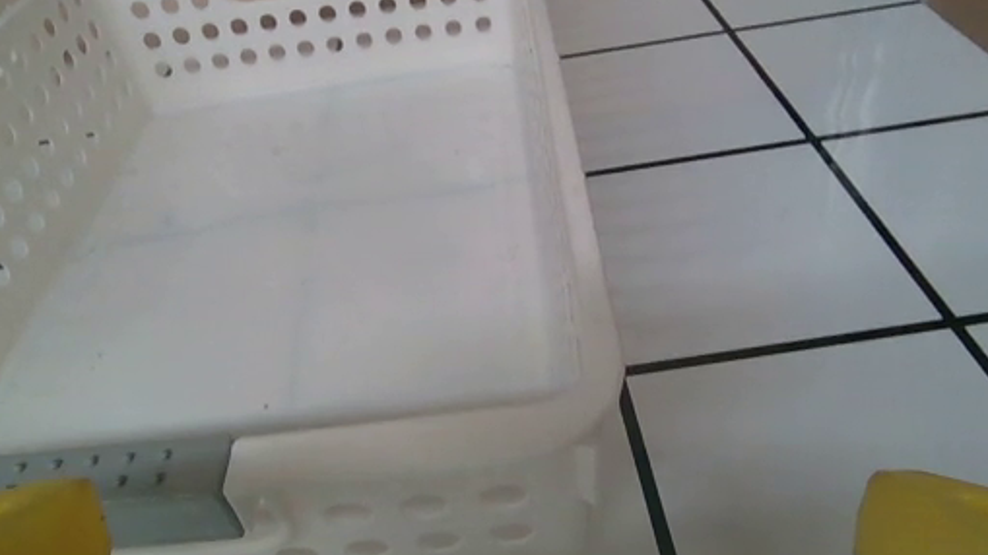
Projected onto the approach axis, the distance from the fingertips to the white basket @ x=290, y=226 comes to 204 millimetres.
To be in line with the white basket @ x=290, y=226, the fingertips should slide 71 millimetres to the left.
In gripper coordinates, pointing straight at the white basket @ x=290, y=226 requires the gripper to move down.
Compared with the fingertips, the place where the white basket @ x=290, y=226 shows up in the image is higher.
